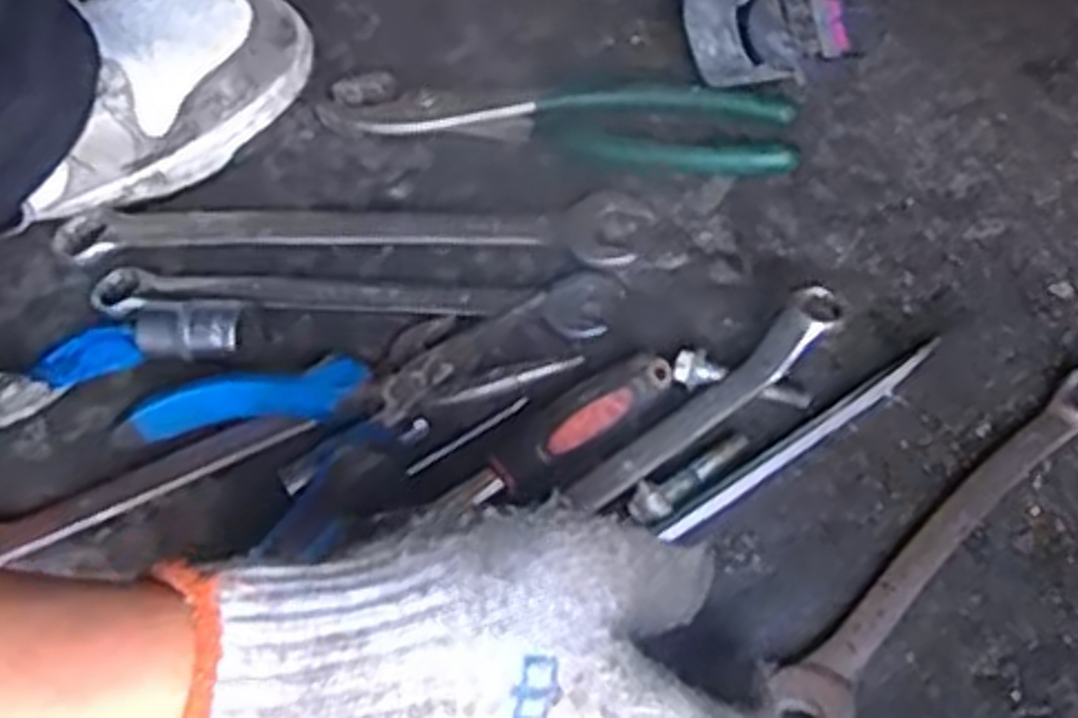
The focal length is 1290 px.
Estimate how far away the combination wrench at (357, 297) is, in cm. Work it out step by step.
Edges: (90, 300), (605, 310)
Physical size across the view ≈ 19.0 cm
Size in the image = sqrt((605 - 90)^2 + (310 - 300)^2) = 515 px
Depth = focal length * physical size / size in the image = 1290 * 19.0 / 515 = 47.6 cm
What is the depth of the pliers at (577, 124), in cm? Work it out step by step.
Edges: (318, 106), (799, 154)
Physical size across the view ≈ 19.7 cm
Size in the image = sqrt((799 - 318)^2 + (154 - 106)^2) = 483 px
Depth = focal length * physical size / size in the image = 1290 * 19.7 / 483 = 52.6 cm
